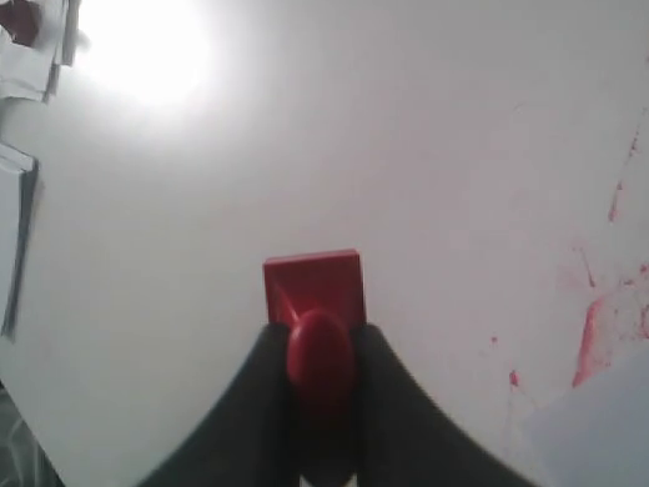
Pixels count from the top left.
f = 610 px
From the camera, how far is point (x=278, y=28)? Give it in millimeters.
330 millimeters
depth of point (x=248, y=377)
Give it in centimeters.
9.4 centimeters
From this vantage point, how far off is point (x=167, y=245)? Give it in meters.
0.388 meters
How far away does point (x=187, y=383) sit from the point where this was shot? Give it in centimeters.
36.5 centimeters
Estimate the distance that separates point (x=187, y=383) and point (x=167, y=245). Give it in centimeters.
8.7 centimeters
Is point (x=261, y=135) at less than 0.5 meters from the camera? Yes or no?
yes
